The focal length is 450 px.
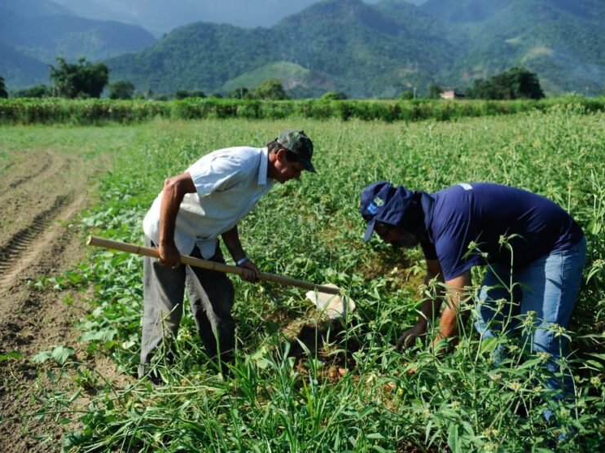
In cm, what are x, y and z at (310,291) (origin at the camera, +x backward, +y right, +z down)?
(-367, 7, 53)

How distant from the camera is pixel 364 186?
5.09 meters

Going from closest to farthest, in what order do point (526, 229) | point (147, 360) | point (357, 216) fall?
point (526, 229), point (147, 360), point (357, 216)

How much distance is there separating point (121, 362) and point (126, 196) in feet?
16.9

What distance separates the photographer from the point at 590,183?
342 centimetres

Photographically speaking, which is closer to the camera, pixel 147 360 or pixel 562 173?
pixel 147 360

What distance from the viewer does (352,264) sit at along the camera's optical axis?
164 inches

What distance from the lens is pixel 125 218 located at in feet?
20.0

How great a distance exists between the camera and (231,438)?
208cm

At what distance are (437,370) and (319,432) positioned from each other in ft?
1.90

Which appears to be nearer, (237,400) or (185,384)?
(237,400)

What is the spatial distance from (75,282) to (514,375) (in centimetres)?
417

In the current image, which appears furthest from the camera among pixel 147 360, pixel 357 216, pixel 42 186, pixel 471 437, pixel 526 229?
pixel 42 186

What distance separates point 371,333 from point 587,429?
3.38ft

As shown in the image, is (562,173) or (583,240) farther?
(562,173)

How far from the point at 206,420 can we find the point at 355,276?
2080 millimetres

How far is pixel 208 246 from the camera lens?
307 centimetres

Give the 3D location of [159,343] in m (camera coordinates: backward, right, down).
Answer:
(-2.97, -0.96, 0.78)

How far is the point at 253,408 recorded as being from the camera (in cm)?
211

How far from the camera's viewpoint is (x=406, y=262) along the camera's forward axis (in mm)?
4346

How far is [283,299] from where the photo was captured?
3867 mm

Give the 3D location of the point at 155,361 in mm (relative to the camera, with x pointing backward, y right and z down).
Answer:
(-2941, -967, 894)

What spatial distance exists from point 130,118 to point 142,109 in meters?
0.94
